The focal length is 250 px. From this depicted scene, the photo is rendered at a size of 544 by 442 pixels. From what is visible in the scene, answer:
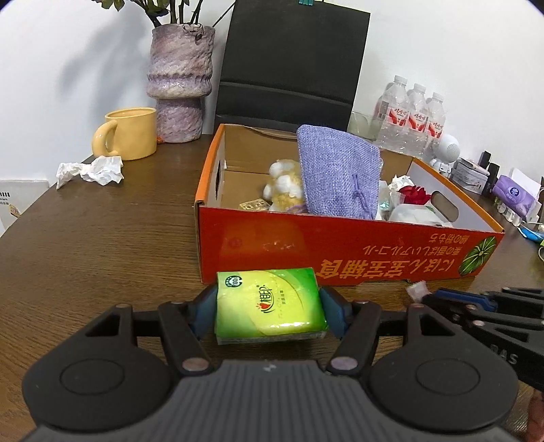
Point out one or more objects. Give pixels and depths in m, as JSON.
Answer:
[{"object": "purple cloth pouch", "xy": [340, 177], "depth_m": 0.208}, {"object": "crumpled white tissue", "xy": [92, 170], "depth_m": 0.291}, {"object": "purple vase", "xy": [180, 85], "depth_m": 0.386}, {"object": "yellow mug", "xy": [128, 134], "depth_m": 0.343}, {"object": "black paper bag", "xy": [289, 65], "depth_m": 0.391}, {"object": "green tissue pack", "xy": [269, 308], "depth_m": 0.142}]

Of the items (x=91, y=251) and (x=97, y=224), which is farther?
(x=97, y=224)

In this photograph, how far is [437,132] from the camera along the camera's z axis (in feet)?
1.708

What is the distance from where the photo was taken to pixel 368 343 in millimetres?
69

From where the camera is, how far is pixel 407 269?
205 mm

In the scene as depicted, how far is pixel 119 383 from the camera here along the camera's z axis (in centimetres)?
4.5

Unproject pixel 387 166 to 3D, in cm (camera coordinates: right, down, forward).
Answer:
(19.7, -10.4, 39.1)

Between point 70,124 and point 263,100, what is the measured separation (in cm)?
54.0

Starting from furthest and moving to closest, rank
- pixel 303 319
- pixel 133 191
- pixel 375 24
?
pixel 375 24, pixel 133 191, pixel 303 319

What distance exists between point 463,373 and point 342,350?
3.7cm

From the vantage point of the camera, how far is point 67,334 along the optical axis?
124 mm

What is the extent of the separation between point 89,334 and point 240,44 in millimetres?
468

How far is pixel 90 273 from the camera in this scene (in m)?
0.174

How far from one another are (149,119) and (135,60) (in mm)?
255

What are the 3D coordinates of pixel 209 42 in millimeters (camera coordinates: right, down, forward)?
(-115, -350, 379)

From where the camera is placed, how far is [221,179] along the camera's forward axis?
303 millimetres

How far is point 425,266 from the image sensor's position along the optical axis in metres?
0.207
